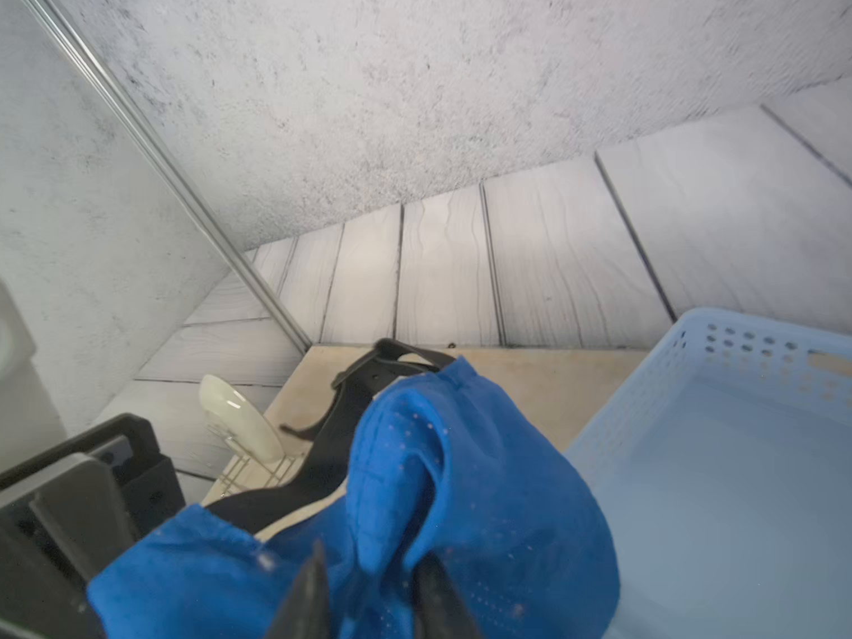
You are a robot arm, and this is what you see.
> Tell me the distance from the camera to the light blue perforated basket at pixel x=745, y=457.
Around 13.4 inches.
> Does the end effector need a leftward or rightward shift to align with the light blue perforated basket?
The answer is right.
